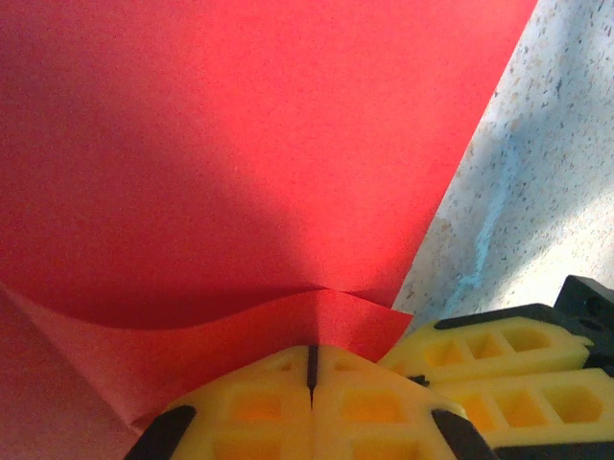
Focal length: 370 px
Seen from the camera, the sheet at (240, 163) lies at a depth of 61 mm.
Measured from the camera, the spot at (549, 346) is 99 mm away.
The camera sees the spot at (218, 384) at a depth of 70 mm.
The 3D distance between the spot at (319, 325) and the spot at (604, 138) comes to 183 mm.
